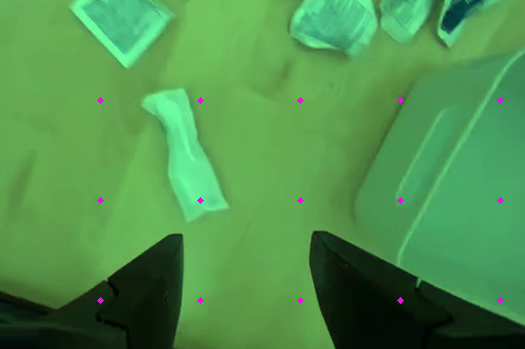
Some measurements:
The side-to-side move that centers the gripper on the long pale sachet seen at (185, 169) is 2.6 centimeters left.
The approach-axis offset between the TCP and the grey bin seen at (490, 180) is 15.6 centimeters.
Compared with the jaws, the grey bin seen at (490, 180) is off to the right.
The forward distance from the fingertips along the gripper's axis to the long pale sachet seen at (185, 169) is 14.6 centimeters.
